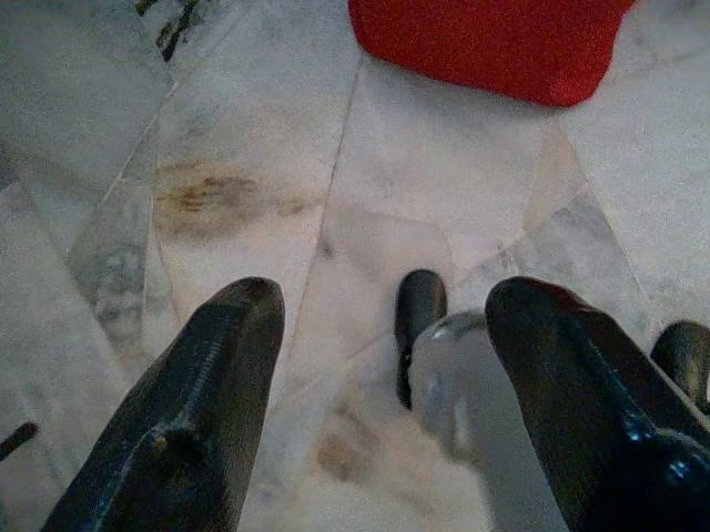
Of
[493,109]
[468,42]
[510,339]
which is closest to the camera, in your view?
[510,339]

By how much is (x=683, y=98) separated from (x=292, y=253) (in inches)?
22.49

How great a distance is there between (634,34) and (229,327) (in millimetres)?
728

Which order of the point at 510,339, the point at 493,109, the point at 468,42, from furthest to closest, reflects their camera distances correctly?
the point at 493,109 > the point at 468,42 > the point at 510,339

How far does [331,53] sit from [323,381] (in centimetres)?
46.6

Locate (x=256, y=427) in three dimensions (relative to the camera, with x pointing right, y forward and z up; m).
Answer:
(-0.020, 0.085, -0.031)

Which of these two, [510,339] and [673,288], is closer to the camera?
[510,339]

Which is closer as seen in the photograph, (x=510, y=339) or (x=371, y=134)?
(x=510, y=339)

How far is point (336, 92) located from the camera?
24.67 inches

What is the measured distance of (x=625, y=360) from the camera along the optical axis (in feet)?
0.21

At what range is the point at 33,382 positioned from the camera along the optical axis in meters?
0.67

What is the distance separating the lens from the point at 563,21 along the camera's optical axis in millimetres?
478

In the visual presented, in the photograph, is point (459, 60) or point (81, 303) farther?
point (81, 303)

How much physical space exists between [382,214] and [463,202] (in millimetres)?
113

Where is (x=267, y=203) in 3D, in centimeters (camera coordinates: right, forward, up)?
(-13.0, 64.0, 9.1)

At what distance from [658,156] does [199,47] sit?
2.168 ft

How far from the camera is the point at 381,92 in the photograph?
0.62 meters

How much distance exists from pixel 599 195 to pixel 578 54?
188 mm

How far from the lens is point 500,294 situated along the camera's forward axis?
0.330ft

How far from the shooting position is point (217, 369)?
6.5 centimetres

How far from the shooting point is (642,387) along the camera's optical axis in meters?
0.06

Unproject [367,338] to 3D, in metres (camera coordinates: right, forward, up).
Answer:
(0.013, 0.629, -0.101)

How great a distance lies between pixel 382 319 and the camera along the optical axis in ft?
2.06
